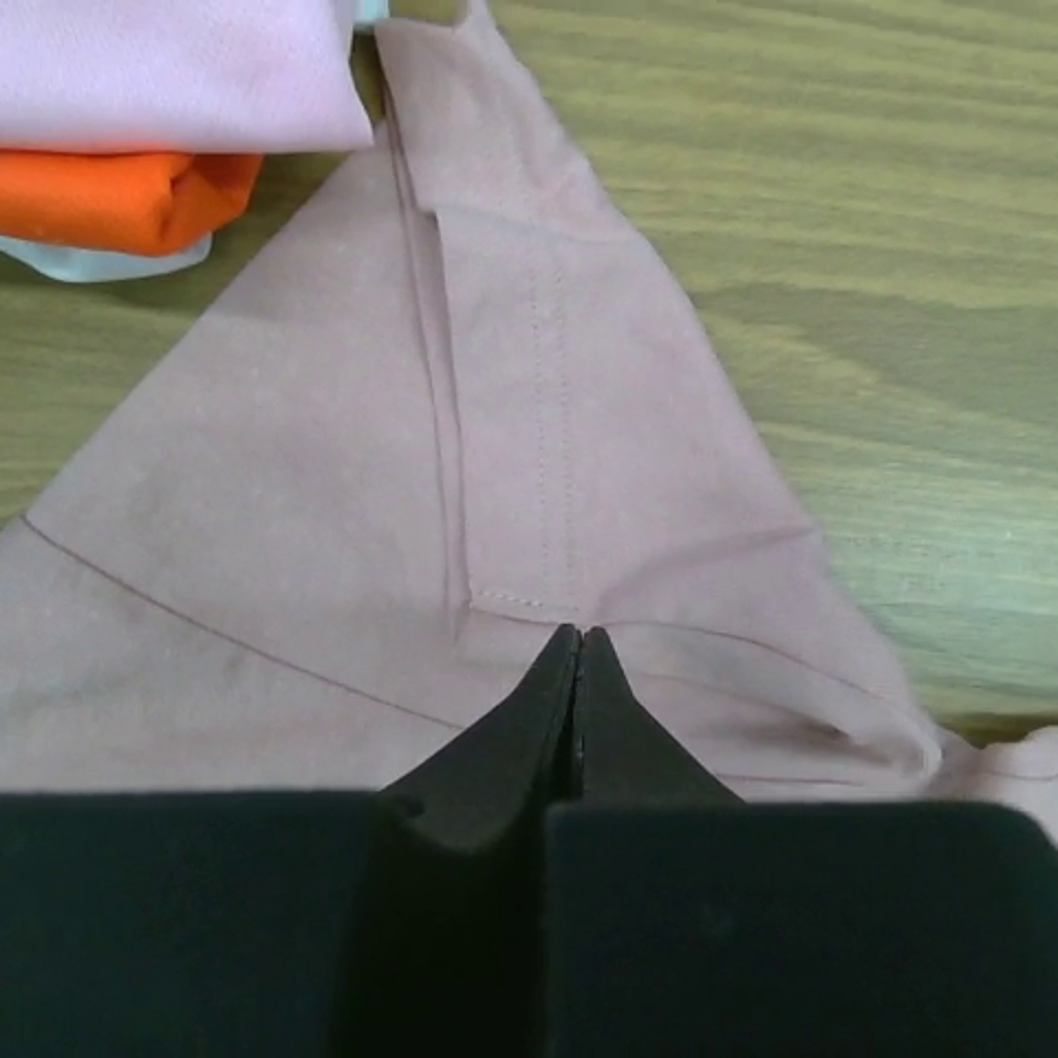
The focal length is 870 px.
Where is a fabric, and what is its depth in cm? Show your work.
Location: (128, 203)
Opposite edges: (81, 248), (83, 158)
Size in pixels = sqrt((83 - 81)^2 + (248 - 158)^2) = 90 px
Real size ≈ 1.6 cm
Distance from the camera = focal length * real size / size in pixels = 870 * 1.6 / 90 = 15.5 cm
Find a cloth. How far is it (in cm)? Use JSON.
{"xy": [450, 430], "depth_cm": 20.8}
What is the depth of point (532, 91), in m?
0.201
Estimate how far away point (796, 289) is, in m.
0.213
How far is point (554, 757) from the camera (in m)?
0.091
